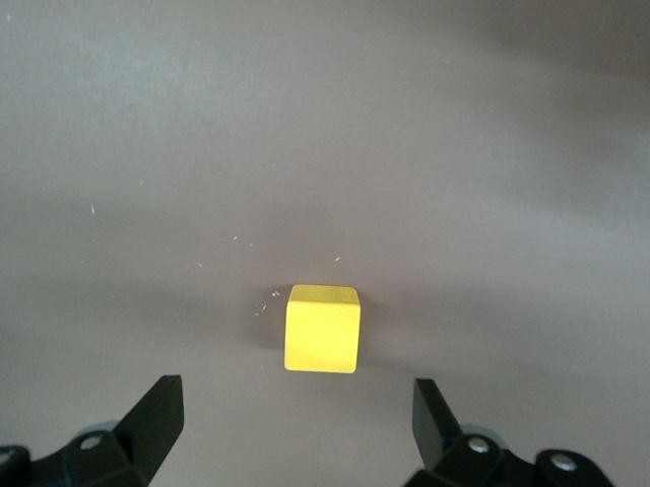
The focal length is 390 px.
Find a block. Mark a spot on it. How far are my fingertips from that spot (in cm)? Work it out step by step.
Where the fingertips would meet: pixel (301, 388), depth ≈ 16.4 cm
Block: pixel (323, 327), depth ≈ 26.1 cm
Forward = object depth - fingertip depth = 26.1 - 16.4 = 9.7 cm
Right of the fingertips ≈ 0.8 cm
Down from the fingertips ≈ -0.5 cm
Distance = sqrt(forward^2 + right^2 + down^2) = sqrt(9.7^2 + 0.8^2 + (-0.5)^2) = 9.7 cm
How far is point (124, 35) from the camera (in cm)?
27.7
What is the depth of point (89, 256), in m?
0.302
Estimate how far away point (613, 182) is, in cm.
29.4
